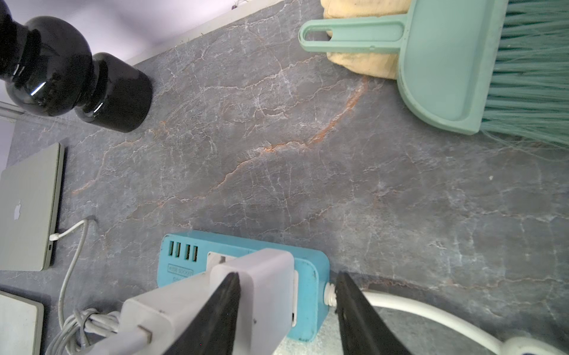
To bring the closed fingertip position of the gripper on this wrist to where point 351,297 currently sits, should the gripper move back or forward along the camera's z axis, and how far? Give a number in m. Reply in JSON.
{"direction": "back", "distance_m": 0.018}

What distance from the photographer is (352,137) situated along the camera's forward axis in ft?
0.533

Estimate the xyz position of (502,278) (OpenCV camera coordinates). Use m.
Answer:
(0.128, 0.057, 0.116)

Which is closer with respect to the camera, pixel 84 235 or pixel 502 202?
pixel 502 202

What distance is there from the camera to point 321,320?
13.4 cm

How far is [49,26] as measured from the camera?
0.680 ft

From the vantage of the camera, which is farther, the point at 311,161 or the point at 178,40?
the point at 178,40

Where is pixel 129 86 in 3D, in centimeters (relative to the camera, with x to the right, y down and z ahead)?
(-20.6, -10.9, 26.4)

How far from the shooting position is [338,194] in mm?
161

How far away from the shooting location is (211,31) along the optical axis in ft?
0.834

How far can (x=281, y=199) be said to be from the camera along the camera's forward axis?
7.15 inches

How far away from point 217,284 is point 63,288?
346 millimetres

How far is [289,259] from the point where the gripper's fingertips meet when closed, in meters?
0.023

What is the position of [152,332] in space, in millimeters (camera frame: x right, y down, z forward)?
(-54, 60, 81)

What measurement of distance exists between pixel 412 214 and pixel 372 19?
134 millimetres

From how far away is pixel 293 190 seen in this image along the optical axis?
177 millimetres

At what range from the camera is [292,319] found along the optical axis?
0.413 ft

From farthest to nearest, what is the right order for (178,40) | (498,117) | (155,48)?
1. (155,48)
2. (178,40)
3. (498,117)

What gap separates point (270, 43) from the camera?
211 mm

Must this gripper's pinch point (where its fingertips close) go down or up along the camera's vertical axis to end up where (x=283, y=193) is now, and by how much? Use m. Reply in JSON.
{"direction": "up", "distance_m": 0.035}

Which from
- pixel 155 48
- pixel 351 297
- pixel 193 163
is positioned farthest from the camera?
pixel 155 48

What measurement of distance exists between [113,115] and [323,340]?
1.108ft

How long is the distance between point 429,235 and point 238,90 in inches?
8.34

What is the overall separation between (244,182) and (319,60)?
0.128 m

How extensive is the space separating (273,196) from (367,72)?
12.4 cm

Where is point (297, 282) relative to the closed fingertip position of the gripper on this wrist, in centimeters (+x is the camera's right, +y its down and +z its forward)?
(0.8, 1.4, 3.2)

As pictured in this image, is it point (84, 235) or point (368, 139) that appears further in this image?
point (84, 235)
